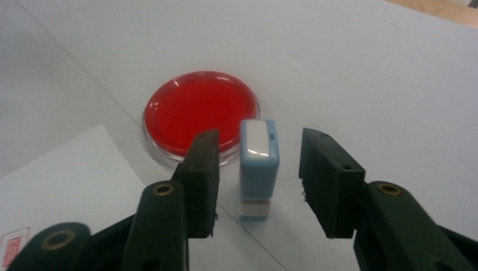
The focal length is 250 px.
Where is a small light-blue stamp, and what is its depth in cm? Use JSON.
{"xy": [259, 166], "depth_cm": 8.6}
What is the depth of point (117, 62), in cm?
22.6
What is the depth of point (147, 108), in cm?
16.8
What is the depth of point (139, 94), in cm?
19.9
